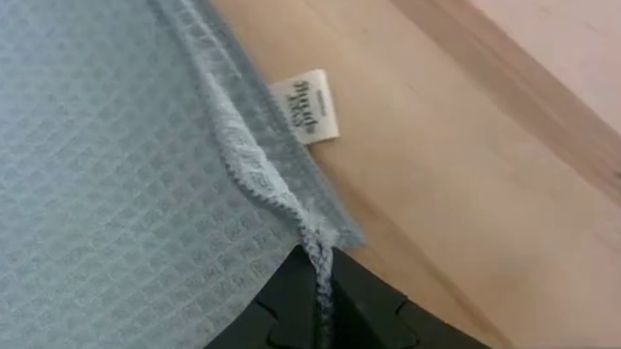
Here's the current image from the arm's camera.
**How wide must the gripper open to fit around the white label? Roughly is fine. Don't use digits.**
two centimetres

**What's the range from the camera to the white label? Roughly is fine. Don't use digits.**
fifteen centimetres

